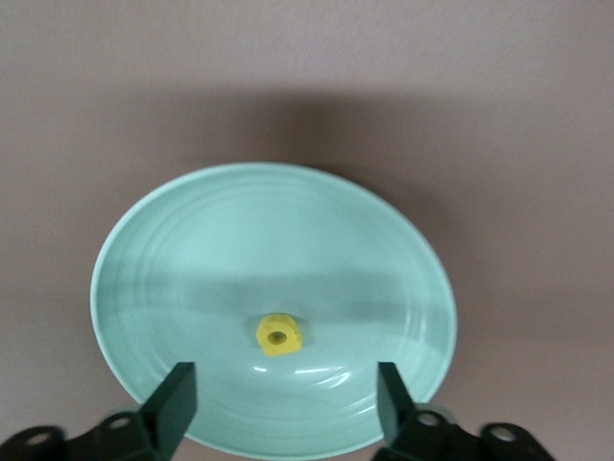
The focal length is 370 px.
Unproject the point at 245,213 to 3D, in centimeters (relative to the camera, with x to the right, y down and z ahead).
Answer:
(-3.4, -1.1, 19.6)

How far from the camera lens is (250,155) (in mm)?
189

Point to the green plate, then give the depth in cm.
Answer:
(192, 250), 20.7 cm

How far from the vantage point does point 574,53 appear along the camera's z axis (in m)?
0.163

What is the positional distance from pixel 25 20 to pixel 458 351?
0.288m

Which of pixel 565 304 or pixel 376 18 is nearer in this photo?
pixel 376 18

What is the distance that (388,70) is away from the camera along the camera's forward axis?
17.0 cm

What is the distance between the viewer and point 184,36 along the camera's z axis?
0.168 m

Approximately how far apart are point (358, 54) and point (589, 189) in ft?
0.444

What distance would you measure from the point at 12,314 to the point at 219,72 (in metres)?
0.208

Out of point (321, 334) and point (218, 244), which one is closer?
point (218, 244)

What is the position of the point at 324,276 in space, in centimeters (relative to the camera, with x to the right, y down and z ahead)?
(0.8, 2.3, 21.0)

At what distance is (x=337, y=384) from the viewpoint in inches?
9.45

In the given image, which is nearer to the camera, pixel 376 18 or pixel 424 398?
pixel 376 18

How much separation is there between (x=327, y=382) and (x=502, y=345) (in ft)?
0.367

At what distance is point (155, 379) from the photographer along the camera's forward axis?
0.767 feet

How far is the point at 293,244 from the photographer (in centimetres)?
20.2

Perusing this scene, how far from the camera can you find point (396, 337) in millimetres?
221
